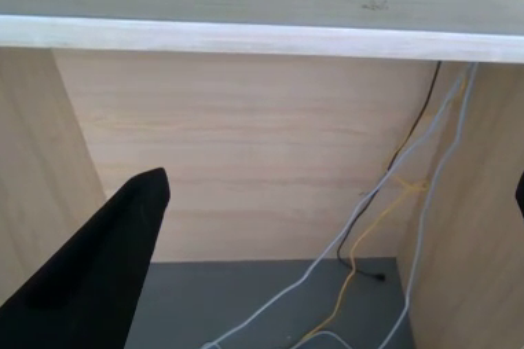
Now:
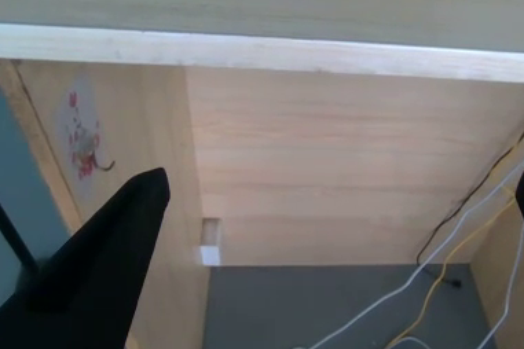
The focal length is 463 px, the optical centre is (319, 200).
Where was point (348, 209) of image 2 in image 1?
[256, 203]
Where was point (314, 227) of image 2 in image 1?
[226, 221]
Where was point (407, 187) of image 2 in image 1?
[311, 180]
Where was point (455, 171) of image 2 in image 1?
[355, 162]
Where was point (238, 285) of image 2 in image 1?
[159, 279]
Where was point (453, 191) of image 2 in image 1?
[358, 184]
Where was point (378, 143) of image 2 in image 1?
[269, 135]
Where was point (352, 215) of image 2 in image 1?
[261, 208]
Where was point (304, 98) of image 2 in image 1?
[181, 91]
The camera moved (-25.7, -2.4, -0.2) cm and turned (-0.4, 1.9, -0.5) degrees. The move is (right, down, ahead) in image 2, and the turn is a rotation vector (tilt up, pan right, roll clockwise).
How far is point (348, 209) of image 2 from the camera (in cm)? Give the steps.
In image 1: (256, 203)
Lens distortion: small
Corrected for the turn = (256, 203) rotated by (0.4, -1.9, 0.5) degrees = (240, 199)
Shift in x = 240 - 348 = -108 px
Pixels from centre = 240 - 319 = -79 px
Depth = (focal length × move right - pixels from centre × move ahead) / shift = (463 × (-25.7) - (-79) × (-0.2)) / (-108) = (-11899.1 - 15.8) / (-108) = -11914.9 / (-108) = 110.3 cm
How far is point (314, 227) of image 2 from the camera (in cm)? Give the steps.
In image 1: (226, 221)
Lens distortion: small
Corrected for the turn = (226, 221) rotated by (0.4, -1.9, 0.5) degrees = (210, 217)
Shift in x = 210 - 314 = -104 px
Pixels from centre = 210 - 319 = -109 px
Depth = (focal length × move right - pixels from centre × move ahead) / shift = (463 × (-25.7) - (-109) × (-0.2)) / (-104) = (-11899.1 - 21.8) / (-104) = -11920.9 / (-104) = 114.6 cm
